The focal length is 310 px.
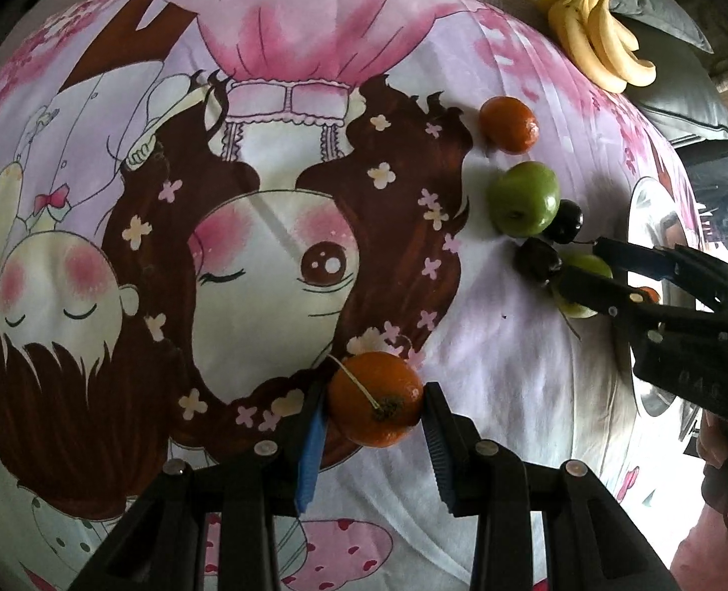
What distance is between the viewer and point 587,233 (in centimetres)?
18.6

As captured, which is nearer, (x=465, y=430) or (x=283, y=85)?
(x=465, y=430)

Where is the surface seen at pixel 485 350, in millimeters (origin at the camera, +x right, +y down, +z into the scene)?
(64, 29, 153)

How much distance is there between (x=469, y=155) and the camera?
0.515 feet

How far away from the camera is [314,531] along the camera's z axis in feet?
0.40

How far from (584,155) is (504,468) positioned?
0.26 metres

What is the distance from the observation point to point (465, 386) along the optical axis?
14.9 centimetres

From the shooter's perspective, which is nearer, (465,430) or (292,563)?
(465,430)

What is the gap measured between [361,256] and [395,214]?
2.7cm

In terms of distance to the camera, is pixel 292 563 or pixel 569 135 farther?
pixel 569 135

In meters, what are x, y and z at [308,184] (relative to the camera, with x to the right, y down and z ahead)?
(-0.025, -0.050, 0.131)

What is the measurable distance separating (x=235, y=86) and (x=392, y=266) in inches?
4.82

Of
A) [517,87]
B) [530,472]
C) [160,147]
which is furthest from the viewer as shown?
[517,87]

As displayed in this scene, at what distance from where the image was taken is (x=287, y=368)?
0.411 feet

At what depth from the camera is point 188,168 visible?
115 millimetres

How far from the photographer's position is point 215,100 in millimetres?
117

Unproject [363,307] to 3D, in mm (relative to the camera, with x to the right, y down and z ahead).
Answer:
(0, 5, 136)

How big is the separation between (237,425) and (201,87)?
0.16 metres

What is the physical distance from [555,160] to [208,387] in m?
0.26

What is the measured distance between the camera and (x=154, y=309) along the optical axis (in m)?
0.11

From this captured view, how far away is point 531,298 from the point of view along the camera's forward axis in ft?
0.53

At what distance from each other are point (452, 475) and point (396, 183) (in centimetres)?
12.6

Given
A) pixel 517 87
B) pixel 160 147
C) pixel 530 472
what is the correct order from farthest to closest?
pixel 517 87 → pixel 160 147 → pixel 530 472
